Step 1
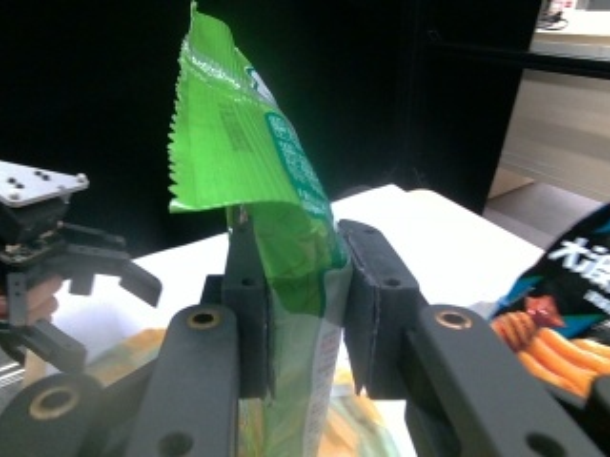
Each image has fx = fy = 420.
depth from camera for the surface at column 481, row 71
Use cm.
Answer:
125.9 centimetres
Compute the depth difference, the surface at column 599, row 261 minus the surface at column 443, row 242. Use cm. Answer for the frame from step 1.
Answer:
-24.4 centimetres
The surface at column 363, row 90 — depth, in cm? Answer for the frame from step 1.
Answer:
151.7 centimetres
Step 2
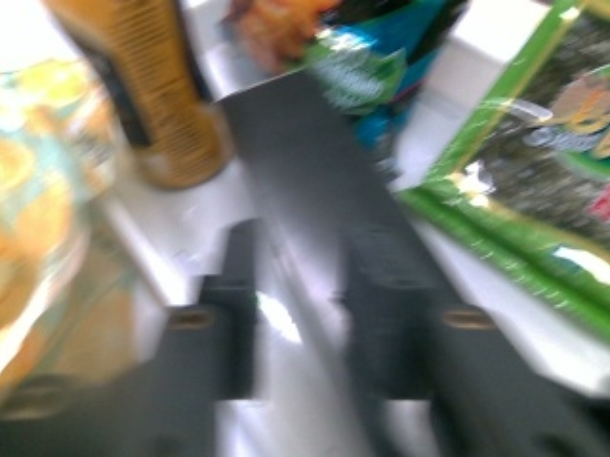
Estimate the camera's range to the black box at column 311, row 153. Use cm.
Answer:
16.2 centimetres
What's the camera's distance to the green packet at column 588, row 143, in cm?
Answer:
18.6 centimetres
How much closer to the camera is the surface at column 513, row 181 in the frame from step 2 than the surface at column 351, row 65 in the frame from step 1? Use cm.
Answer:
125.8 centimetres
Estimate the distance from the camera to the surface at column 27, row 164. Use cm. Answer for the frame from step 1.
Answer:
108.5 centimetres
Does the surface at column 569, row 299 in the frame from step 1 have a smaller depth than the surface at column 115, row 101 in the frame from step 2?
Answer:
no
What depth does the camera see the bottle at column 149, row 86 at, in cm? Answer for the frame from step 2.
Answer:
17.5 centimetres
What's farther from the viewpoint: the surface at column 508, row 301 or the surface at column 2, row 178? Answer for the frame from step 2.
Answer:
the surface at column 508, row 301
